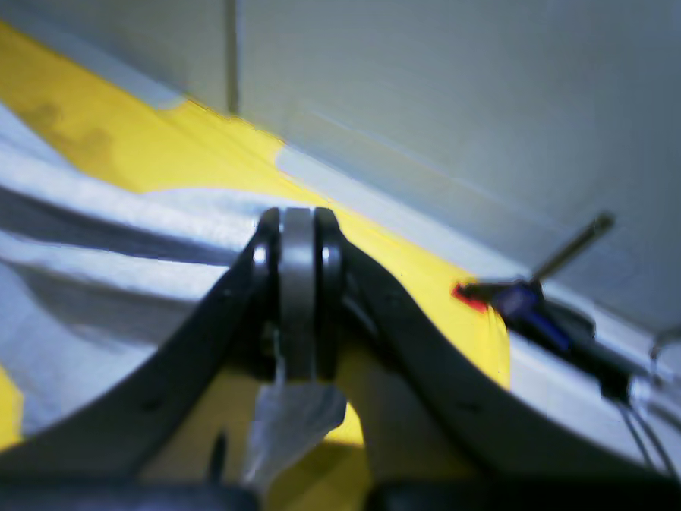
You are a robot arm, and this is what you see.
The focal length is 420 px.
Operator: Which is the far one, point column 285, row 260 or point column 526, row 39?
Robot: point column 526, row 39
Operator: Please determine how far apart point column 562, row 34 and point column 285, row 260 are. Report lengths in cm. Number only.
Robot: 46.0
Operator: depth from camera for point column 361, row 9
Report lengths in cm. Number only.
Robot: 50.7
Operator: Looking at this photo, what's the depth of point column 518, row 118? Report lengths in cm. Number only.
Robot: 50.7
